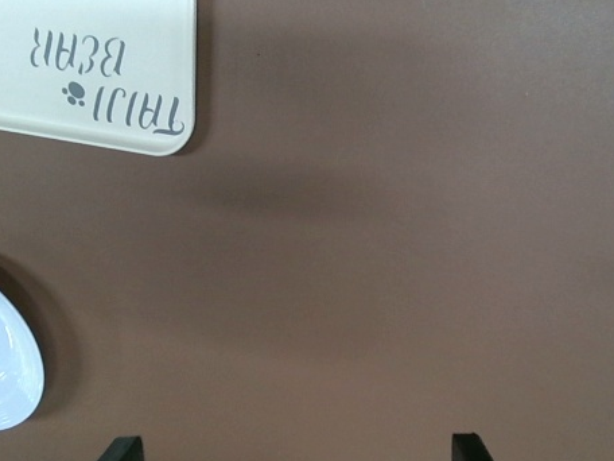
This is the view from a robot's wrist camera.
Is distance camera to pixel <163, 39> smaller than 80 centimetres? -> Yes
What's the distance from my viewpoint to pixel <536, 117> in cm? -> 37.1 centimetres
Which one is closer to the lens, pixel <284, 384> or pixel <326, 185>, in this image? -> Pixel <326, 185>
